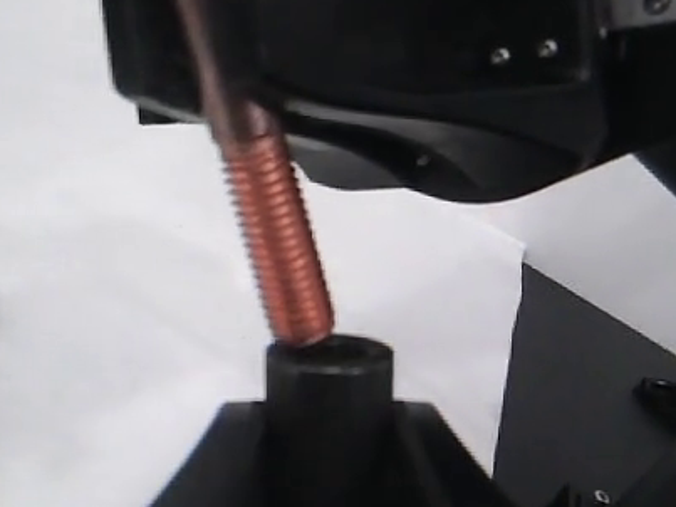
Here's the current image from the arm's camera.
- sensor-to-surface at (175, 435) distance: 34.7 cm
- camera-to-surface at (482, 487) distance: 9.2 cm
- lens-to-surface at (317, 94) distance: 10.3 cm
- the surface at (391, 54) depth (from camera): 11.3 cm
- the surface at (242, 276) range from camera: 46.5 cm
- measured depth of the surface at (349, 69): 10.7 cm
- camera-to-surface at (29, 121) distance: 48.9 cm
